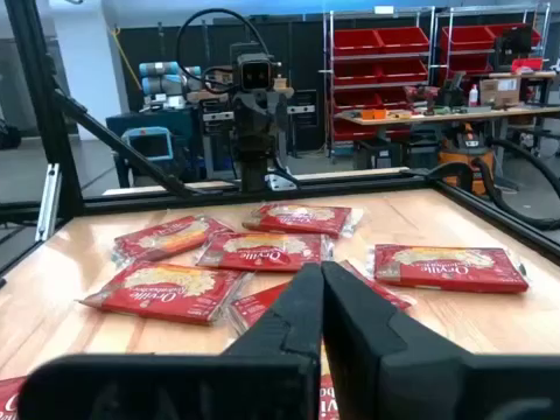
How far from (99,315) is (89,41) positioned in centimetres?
439.9

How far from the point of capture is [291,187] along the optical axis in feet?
2.514

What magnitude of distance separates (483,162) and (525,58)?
5.428ft

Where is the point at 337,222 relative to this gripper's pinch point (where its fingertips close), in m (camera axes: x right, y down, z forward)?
(0.079, 0.000, 0.486)

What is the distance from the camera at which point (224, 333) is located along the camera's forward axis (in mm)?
377

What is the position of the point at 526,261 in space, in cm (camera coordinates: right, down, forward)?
(31.1, 6.6, 47.4)

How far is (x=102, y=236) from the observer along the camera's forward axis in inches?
25.20

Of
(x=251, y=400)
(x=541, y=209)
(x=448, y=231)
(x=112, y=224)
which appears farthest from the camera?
(x=541, y=209)

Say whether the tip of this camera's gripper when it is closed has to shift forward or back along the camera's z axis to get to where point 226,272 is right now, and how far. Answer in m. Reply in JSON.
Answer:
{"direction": "forward", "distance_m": 0.353}

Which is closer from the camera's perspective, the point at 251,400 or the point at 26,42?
the point at 251,400

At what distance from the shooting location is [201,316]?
378 mm

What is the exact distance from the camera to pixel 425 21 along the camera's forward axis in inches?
156.74

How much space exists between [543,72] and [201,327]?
3.924 m

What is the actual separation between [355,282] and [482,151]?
3278mm

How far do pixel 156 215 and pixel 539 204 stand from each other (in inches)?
123.62

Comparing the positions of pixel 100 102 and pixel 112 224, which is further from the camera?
pixel 100 102

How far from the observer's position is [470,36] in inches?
153.52

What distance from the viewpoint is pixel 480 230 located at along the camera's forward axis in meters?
0.575

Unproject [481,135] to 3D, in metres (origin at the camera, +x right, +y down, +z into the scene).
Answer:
(1.624, -0.597, 3.051)

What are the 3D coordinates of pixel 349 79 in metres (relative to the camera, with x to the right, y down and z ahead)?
(0.671, -1.257, 3.679)

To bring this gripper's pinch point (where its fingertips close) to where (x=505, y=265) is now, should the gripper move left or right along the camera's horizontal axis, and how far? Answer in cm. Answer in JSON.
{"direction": "right", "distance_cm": 25.4}

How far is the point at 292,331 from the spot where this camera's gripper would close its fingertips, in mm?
44

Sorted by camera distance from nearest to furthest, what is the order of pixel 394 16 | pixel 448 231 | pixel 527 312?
pixel 527 312 → pixel 448 231 → pixel 394 16

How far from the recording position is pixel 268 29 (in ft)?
12.542

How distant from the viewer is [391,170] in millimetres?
894

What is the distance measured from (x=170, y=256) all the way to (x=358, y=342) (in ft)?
1.653

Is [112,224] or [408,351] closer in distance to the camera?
[408,351]
